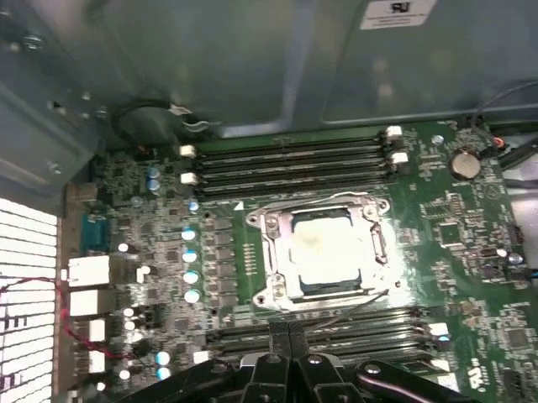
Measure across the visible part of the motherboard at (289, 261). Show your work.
Actual size ≈ 30.0 cm
Endpoints: (71, 261), (525, 261)
Size in pixels = 525 - 71 = 454 px
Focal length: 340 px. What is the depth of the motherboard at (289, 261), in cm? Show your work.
Distance = focal length · actual size / size in pixels = 340 · 30.0 / 454 = 22.5 cm
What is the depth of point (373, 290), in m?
0.224
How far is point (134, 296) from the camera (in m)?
0.223
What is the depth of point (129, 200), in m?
0.238
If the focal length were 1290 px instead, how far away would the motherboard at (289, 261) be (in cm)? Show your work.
Distance = focal length · actual size / size in pixels = 1290 · 30.0 / 454 = 85.2 cm
